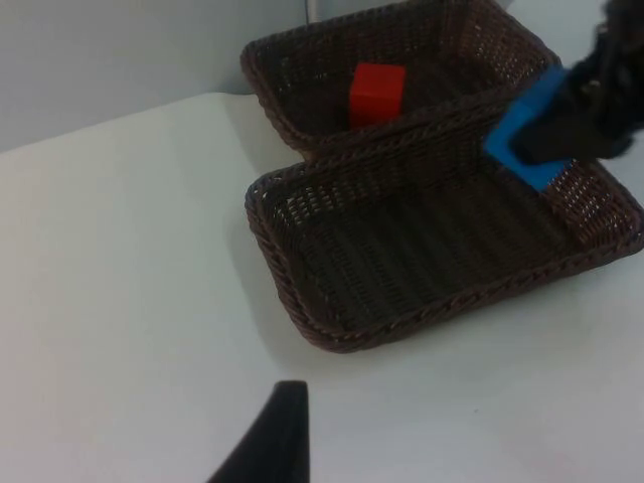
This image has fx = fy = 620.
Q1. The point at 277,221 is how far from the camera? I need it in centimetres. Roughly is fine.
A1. 53

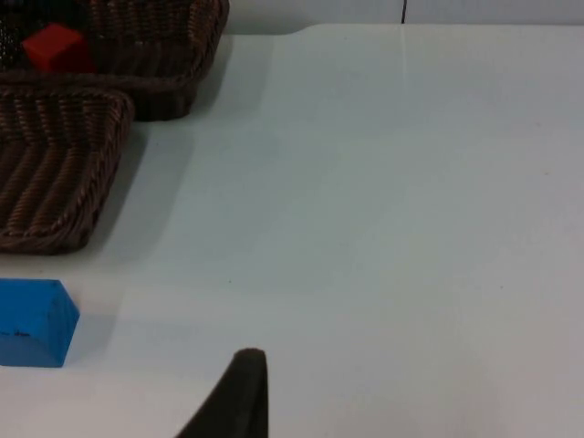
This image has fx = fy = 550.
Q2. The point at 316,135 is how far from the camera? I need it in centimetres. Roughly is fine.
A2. 59

